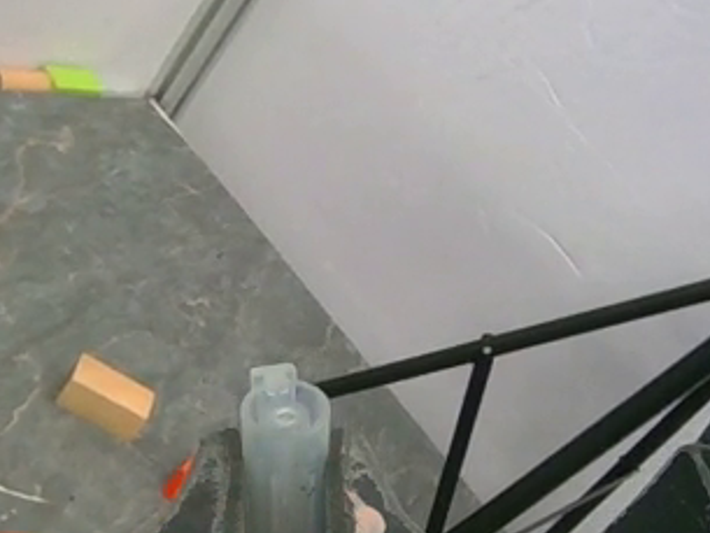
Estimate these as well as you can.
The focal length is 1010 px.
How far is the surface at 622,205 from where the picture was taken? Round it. 73 cm
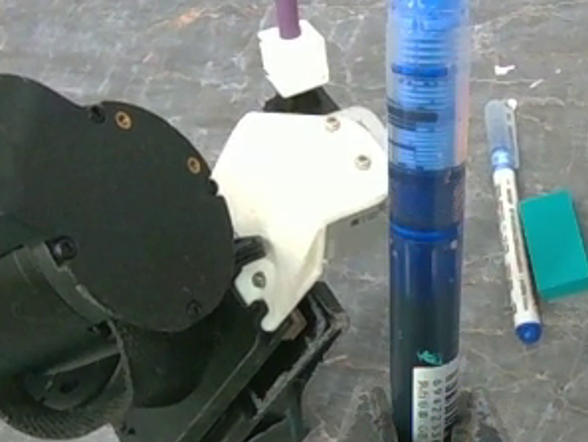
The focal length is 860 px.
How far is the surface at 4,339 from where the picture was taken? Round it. 21 cm
